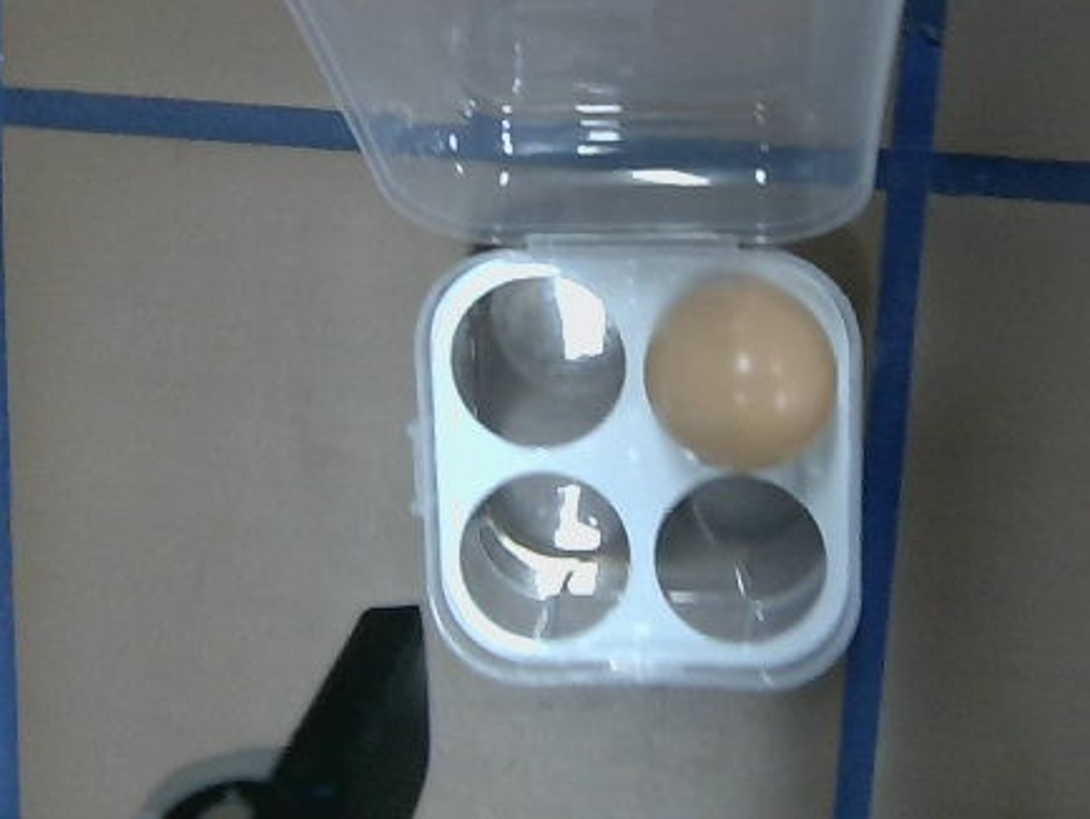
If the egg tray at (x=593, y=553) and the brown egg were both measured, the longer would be the egg tray.
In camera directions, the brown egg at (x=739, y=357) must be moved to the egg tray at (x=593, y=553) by 1.3 inches left, 2.1 inches down and 2.1 inches forward.
